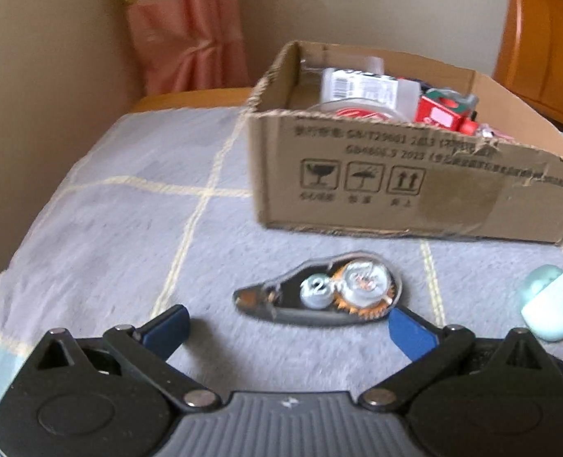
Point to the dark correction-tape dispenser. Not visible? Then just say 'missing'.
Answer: x=322, y=290
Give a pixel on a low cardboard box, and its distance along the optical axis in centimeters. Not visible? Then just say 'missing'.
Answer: x=375, y=165, 15.2 cm
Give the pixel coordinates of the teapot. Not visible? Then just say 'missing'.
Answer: missing
